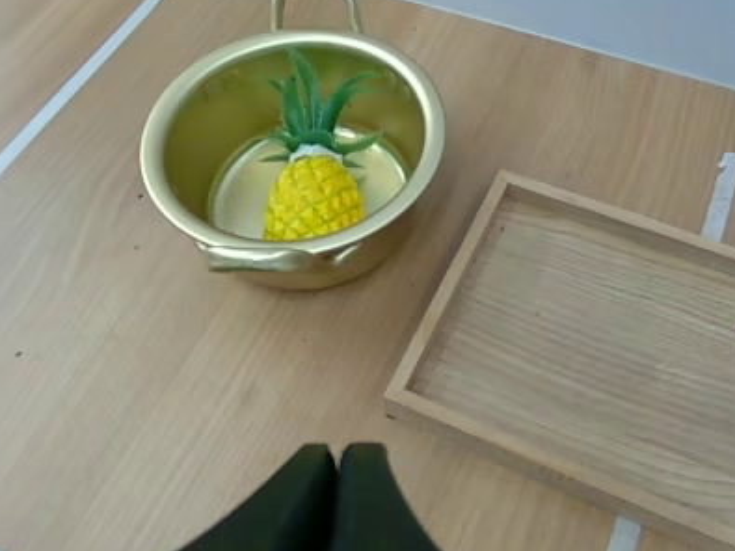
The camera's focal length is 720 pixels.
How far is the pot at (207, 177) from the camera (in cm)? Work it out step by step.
Actual size ≈ 16.2 cm
Edge pixels: (212, 52), (390, 252)
Size in the image = sqrt((390 - 212)^2 + (252 - 52)^2) = 268 px
Distance from the camera = focal length * actual size / size in the image = 720 * 16.2 / 268 = 43.5 cm
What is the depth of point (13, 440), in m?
0.381
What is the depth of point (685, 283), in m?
0.407
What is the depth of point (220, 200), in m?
0.453
